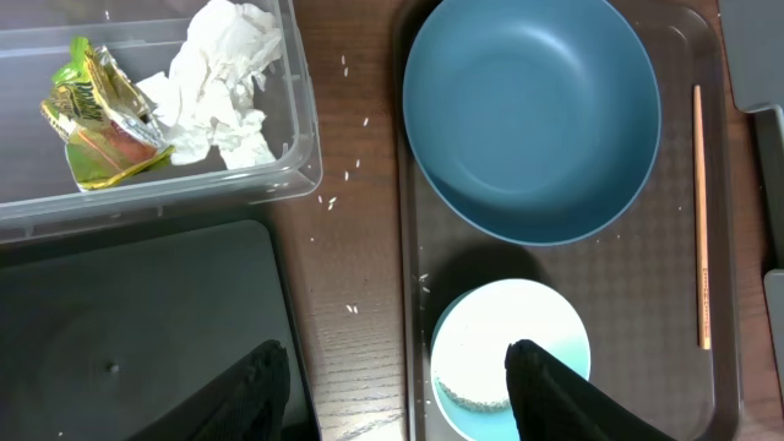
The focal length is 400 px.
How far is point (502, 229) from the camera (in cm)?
30.5
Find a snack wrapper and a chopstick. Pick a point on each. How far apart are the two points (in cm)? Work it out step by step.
Snack wrapper: at (96, 110), depth ≈ 25.5 cm
Chopstick: at (701, 191), depth ≈ 36.1 cm
Difference in the image plane ≈ 47.6 cm
Depth difference = 36.1 - 25.5 = 10.6 cm
Straight-line distance = √(difference in the image plane² + depth difference²) = √(47.6² + 10.6²) = 48.8 cm
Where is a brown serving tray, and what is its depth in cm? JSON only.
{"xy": [621, 273], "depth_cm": 34.7}
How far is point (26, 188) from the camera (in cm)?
27.3
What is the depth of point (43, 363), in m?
0.27
